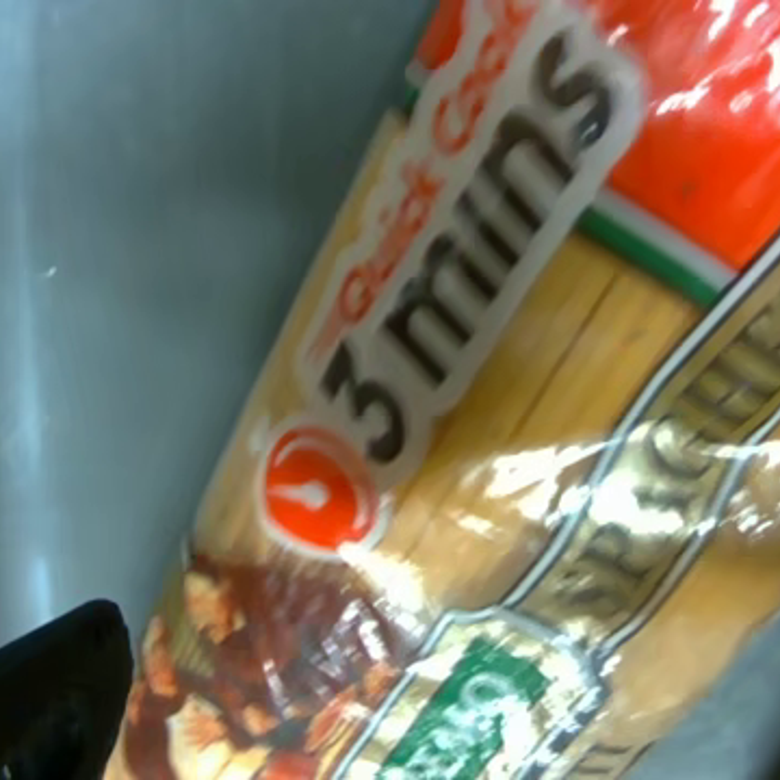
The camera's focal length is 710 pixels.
Query: What planar nudge makes the fingers point straight at the packet located at 737,228?
[A] left 0.028 meters / down 0.055 meters [B] right 0.028 meters / down 0.055 meters [C] right 0.028 meters / up 0.055 meters [D] left 0.028 meters / up 0.055 meters
Result: [C] right 0.028 meters / up 0.055 meters
Query: distance camera the packet located at 737,228
[A] 0.073 meters [B] 0.111 meters [C] 0.048 meters
Result: [A] 0.073 meters
